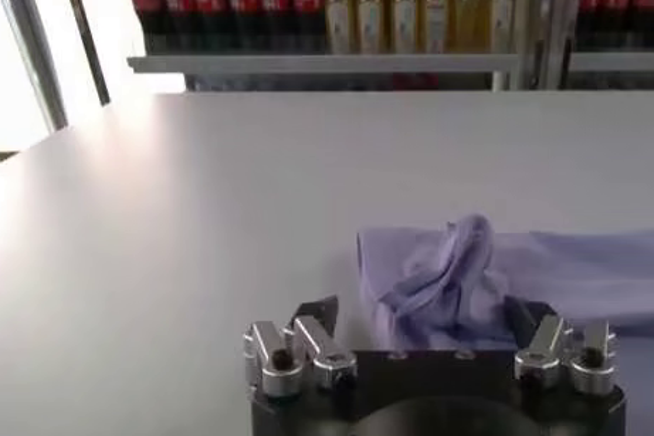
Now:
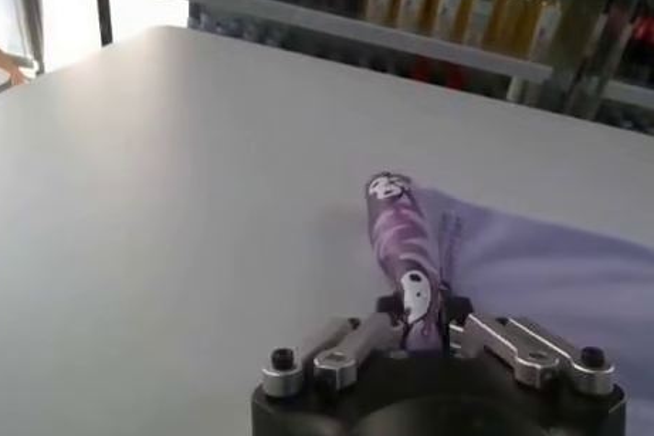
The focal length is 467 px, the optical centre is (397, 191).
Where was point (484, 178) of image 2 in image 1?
[399, 157]
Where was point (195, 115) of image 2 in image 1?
[144, 157]
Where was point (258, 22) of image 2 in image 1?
[245, 78]
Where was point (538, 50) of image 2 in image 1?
[499, 42]
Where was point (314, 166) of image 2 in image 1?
[241, 176]
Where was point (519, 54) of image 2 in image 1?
[483, 49]
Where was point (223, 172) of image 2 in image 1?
[161, 193]
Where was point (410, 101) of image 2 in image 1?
[343, 109]
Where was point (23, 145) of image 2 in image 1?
[1, 203]
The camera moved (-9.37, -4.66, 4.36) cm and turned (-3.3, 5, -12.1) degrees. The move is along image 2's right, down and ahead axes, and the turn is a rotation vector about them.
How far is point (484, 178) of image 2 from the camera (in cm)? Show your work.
Match in image 1: (399, 157)
Lens distortion: small
With the camera's turn undone = (399, 157) rotated by (3.3, -5, 12.1) degrees = (368, 127)
Disparity in x = 368 - 484 = -116 px
Pixels from centre = 368 - 397 = -29 px
Depth = (focal length · move right - pixels from centre · move ahead) / disparity = (467 · (-9.37) - (-29) · 4.36) / (-116) = (-4375.79 - (-126.44)) / (-116) = -4249.35 / (-116) = 36.6 cm
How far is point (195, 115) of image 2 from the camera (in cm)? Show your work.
Match in image 1: (144, 157)
Lens distortion: small
With the camera's turn undone = (144, 157) rotated by (3.3, -5, 12.1) degrees = (103, 67)
Disparity in x = 103 - 195 = -92 px
Pixels from centre = 103 - 397 = -294 px
Depth = (focal length · move right - pixels from centre · move ahead) / disparity = (467 · (-9.37) - (-294) · 4.36) / (-92) = (-4375.79 - (-1281.84)) / (-92) = -3093.95 / (-92) = 33.6 cm
